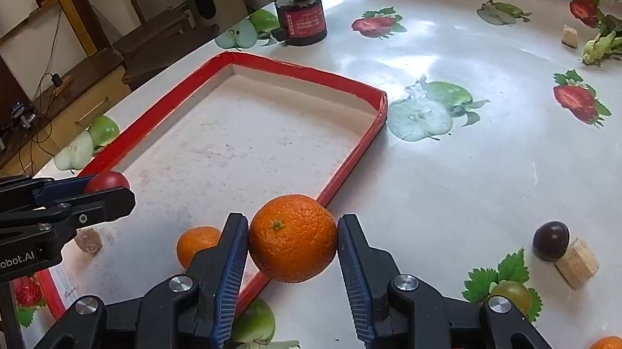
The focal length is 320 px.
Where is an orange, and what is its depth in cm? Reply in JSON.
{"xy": [292, 231], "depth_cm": 11.4}
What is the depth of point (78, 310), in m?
0.062
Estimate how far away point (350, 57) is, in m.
0.350
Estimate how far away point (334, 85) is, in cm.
28.4
